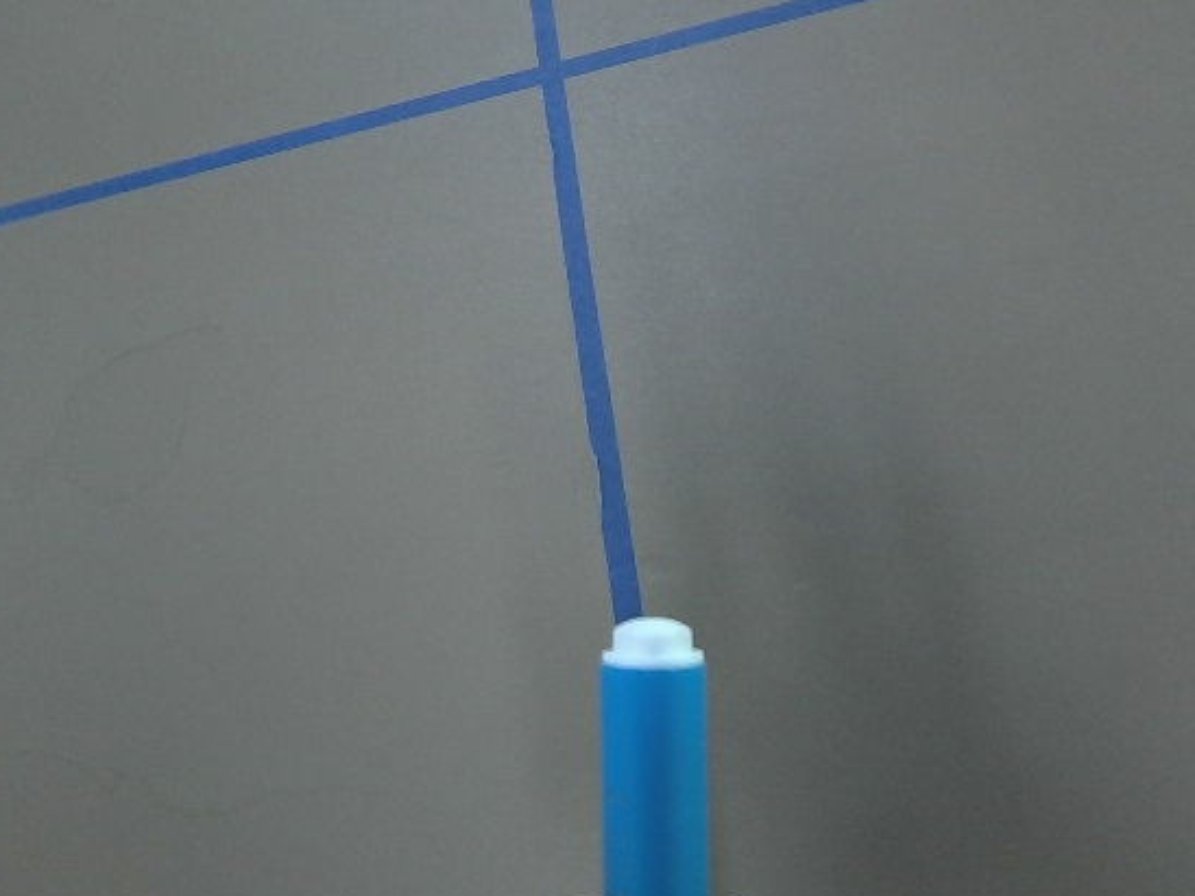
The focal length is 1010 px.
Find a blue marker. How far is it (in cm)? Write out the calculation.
Location: (650, 668)
Edge pixels: (605, 780), (706, 778)
Span in pixels = sqrt((706 - 605)^2 + (780 - 778)^2) = 101 px
Actual span ≈ 1.6 cm
Depth = focal length * actual span / span in pixels = 1010 * 1.6 / 101 = 16.0 cm
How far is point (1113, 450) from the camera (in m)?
0.332
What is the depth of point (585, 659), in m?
0.343
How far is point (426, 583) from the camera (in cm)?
36.6
